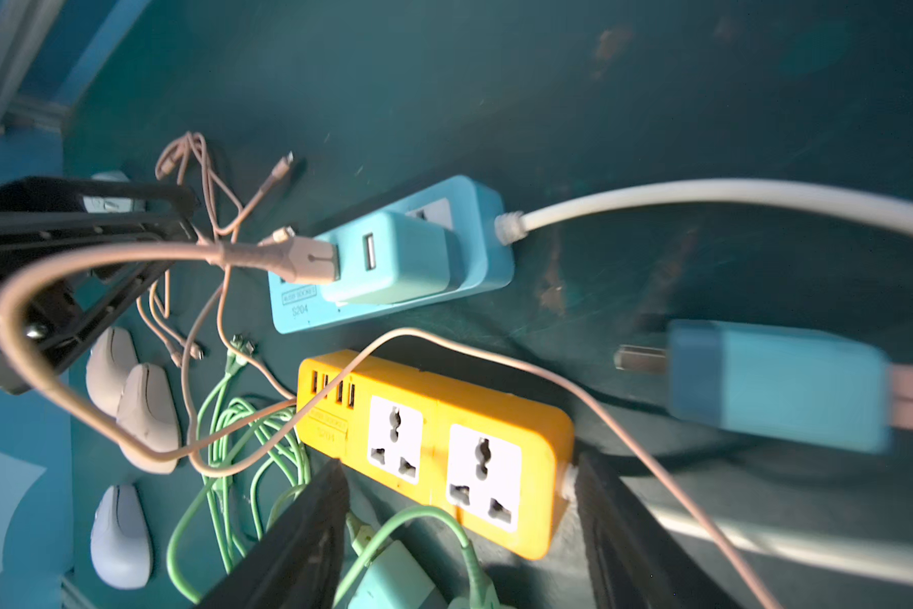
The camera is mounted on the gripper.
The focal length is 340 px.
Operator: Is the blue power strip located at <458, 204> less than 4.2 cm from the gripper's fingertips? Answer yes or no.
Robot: no
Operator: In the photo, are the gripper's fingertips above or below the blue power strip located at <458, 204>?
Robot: below
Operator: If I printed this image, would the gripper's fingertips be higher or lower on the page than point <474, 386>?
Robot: lower
